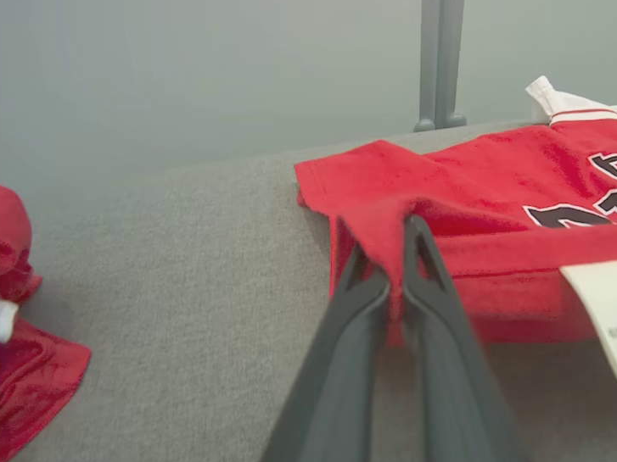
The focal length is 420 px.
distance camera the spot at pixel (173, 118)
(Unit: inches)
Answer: 26.1
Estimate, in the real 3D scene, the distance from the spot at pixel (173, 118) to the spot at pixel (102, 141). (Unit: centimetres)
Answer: 11.1
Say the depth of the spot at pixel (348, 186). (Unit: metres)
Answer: 0.301
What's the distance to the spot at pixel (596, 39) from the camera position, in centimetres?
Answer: 65.5
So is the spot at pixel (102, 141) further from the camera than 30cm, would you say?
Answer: Yes
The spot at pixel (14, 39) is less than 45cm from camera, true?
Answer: No
